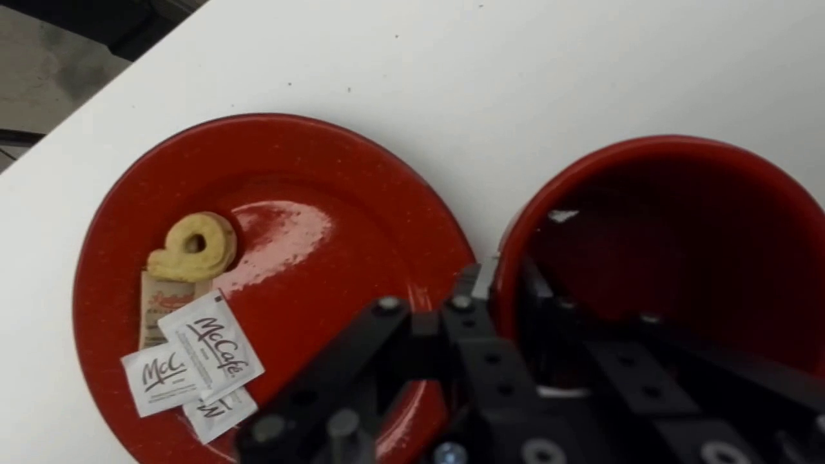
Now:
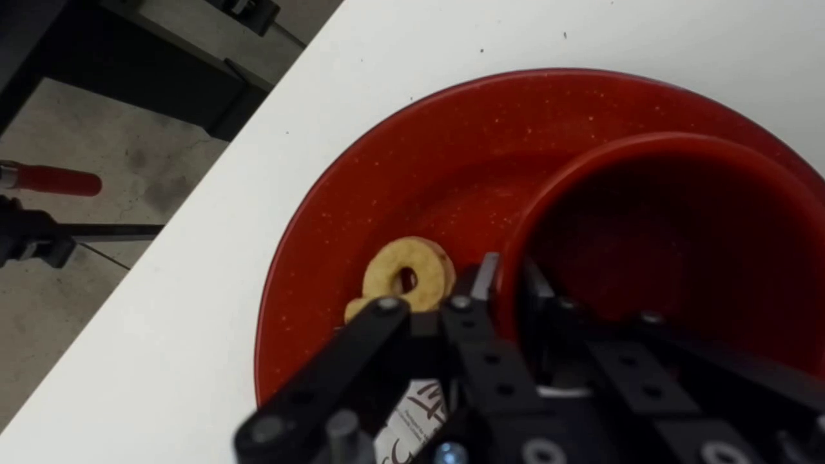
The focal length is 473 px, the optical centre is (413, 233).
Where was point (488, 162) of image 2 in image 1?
[271, 172]
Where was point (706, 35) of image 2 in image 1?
[441, 118]
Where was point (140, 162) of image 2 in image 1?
[56, 39]
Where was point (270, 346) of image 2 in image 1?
[87, 271]
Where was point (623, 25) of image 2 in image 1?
[390, 95]
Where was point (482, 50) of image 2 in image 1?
[290, 84]
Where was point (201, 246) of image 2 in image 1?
[47, 181]
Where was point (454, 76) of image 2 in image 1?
[266, 98]
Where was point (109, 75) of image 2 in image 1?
out of view
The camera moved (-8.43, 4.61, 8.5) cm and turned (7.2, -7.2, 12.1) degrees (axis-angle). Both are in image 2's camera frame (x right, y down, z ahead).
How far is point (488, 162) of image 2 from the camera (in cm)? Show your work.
Same point in image 1: (271, 172)
Lens distortion: small
With the camera's turn undone = (271, 172) rotated by (-7.2, 7.2, -12.1) degrees = (331, 256)
Disparity in x = 331 - 488 = -157 px
Pixels from centre = 331 - 413 = -82 px
Depth = (focal length * move right - pixels from centre * move ahead) / disparity = (473 * (-8.43) - (-82) * 8.5) / (-157) = (-3987.39 - (-697)) / (-157) = -3290.39 / (-157) = 21.0 cm
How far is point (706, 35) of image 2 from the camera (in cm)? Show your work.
Same point in image 1: (441, 118)
Lens distortion: small
With the camera's turn undone = (441, 118) rotated by (-7.2, 7.2, -12.1) degrees = (481, 169)
Disparity in x = 481 - 706 = -225 px
Pixels from centre = 481 - 413 = 68 px
Depth = (focal length * move right - pixels from centre * move ahead) / disparity = (473 * (-8.43) - 68 * 8.5) / (-225) = (-3987.39 - 578) / (-225) = -4565.39 / (-225) = 20.3 cm
